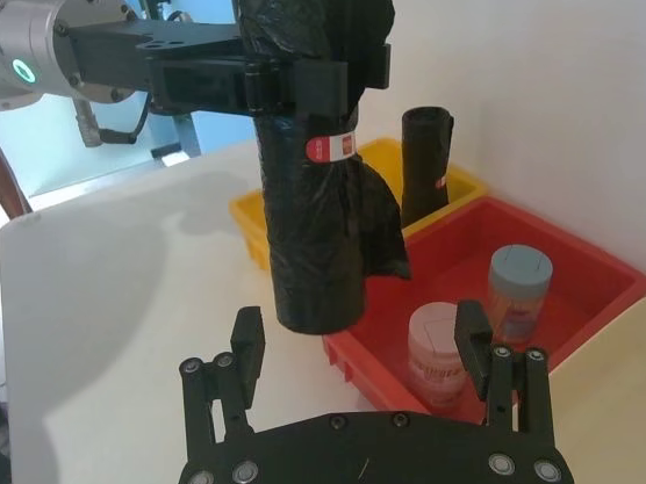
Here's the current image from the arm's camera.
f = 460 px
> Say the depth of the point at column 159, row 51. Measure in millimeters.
174
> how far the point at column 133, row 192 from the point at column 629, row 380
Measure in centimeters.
63
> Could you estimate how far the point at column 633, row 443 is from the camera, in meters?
0.33
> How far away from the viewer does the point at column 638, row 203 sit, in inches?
15
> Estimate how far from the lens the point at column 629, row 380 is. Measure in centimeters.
36
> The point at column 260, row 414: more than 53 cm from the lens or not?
No
